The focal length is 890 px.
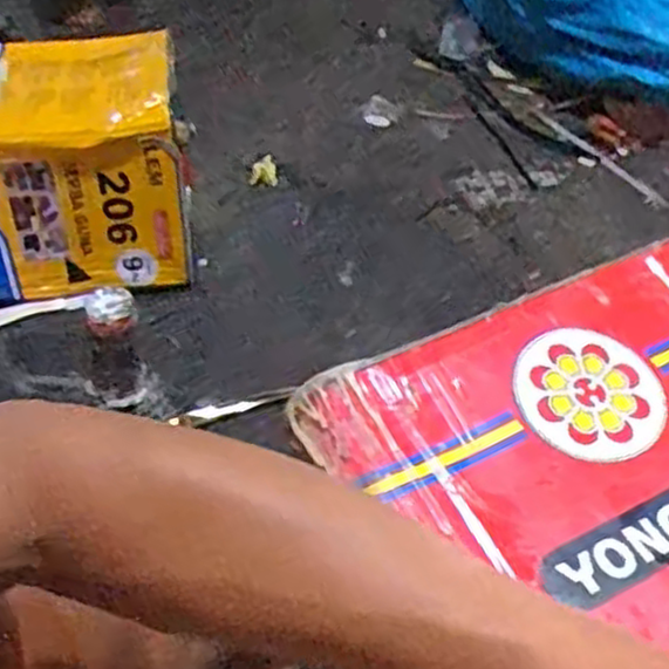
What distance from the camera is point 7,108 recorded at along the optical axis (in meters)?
0.904

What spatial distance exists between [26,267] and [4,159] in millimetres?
134

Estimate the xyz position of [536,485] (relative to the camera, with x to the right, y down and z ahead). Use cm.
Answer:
(8.4, 6.3, 37.3)

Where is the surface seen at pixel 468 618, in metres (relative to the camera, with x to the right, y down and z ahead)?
(0.042, 0.089, 0.280)

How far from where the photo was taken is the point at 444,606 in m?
0.283

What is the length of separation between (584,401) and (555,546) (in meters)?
0.072

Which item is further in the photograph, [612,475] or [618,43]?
[618,43]

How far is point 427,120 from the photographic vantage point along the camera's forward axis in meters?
1.355

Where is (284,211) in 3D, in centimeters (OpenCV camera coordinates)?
(-6.4, -15.5, 112.0)

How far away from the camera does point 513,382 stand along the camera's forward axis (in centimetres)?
39.5

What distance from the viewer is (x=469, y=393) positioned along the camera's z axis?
389mm

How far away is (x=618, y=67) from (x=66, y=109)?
75.6cm

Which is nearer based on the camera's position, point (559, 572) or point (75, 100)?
point (559, 572)

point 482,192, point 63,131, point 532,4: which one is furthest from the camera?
point 532,4

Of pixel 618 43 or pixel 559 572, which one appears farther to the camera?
pixel 618 43

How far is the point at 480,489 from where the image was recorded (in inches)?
14.51

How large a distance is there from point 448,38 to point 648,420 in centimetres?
119.1

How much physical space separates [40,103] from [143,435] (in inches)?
27.40

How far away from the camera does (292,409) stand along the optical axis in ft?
1.272

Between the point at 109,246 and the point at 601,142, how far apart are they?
715 mm

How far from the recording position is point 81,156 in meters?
0.907

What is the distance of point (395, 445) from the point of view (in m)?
0.374

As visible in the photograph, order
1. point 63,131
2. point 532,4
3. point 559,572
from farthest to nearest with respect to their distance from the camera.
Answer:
point 532,4, point 63,131, point 559,572
